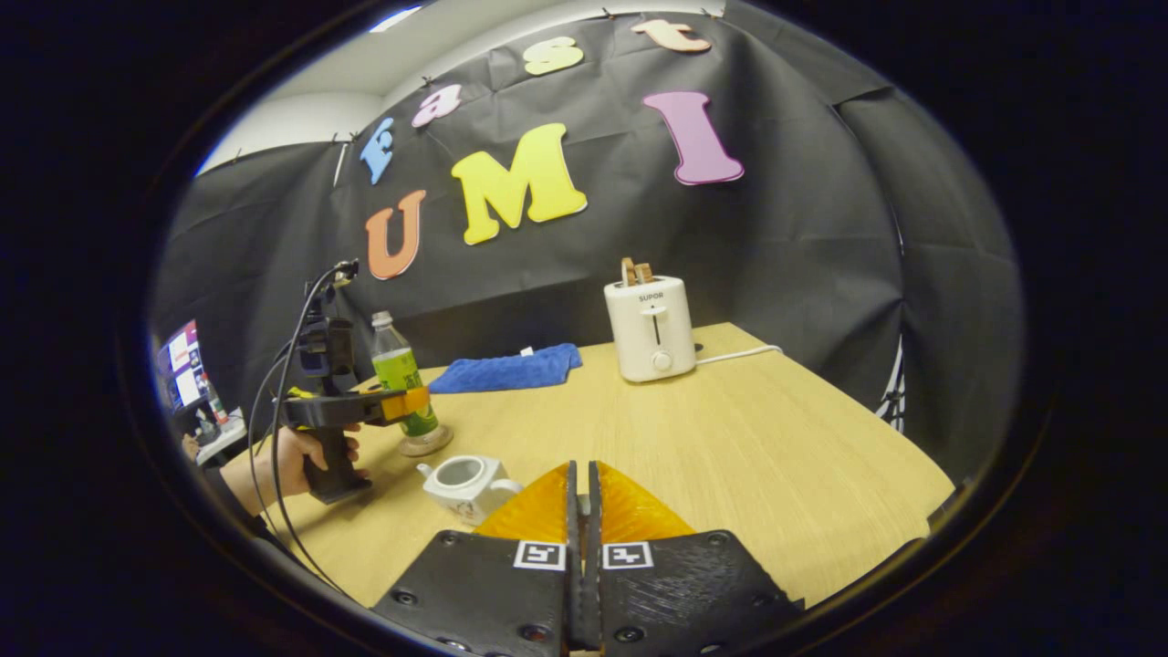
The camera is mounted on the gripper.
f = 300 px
Question: Compared to 0.06 m, is the white pop-up toaster wider? True or false?
Answer: true

Question: Of the two, the folded blue cloth and the white pop-up toaster, which is closest to the camera? Answer in a sentence.
Answer: Of the folded blue cloth and the white pop-up toaster, the shallower in depth is the white pop-up toaster.

